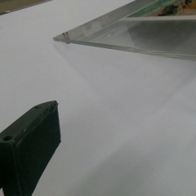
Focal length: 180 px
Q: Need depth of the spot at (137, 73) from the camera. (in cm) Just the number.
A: 20.4
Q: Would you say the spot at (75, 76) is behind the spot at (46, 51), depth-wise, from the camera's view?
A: Nope
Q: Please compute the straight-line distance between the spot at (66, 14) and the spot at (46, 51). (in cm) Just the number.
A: 13.3
